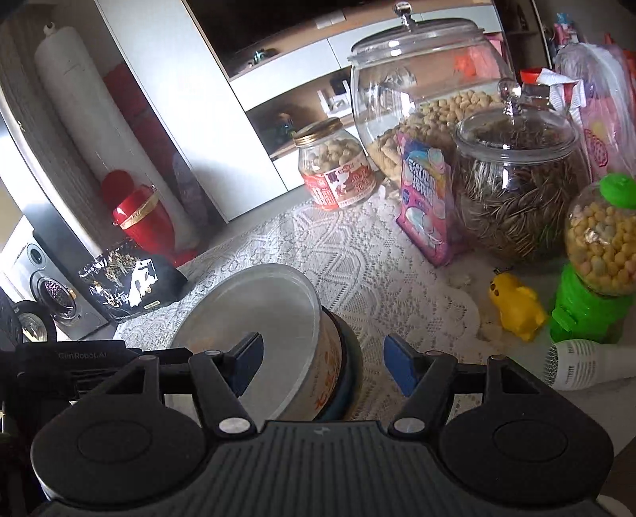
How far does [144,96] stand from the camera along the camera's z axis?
4.596 feet

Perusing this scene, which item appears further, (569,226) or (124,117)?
(124,117)

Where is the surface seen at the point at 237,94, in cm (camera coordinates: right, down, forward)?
(-47.0, -95.4, 137.9)

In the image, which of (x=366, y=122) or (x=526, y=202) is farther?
(x=366, y=122)

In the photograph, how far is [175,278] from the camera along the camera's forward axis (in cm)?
53.1

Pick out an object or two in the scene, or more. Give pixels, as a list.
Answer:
- white bowl (254, 318)

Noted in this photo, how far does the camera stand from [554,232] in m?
0.202

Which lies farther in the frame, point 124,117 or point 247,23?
point 124,117

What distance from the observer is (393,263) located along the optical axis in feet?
1.196

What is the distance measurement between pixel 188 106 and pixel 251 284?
5.293 feet

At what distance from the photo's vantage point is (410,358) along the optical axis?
9.4cm

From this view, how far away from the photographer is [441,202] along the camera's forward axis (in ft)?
0.937

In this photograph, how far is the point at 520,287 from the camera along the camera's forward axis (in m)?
0.226

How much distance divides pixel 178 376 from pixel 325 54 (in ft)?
5.584

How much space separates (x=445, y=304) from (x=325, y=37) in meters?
1.598

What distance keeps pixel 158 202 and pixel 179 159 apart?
506mm

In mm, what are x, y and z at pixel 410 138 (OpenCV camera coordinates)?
(100, -148, 307)

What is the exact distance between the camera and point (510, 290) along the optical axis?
9.01 inches
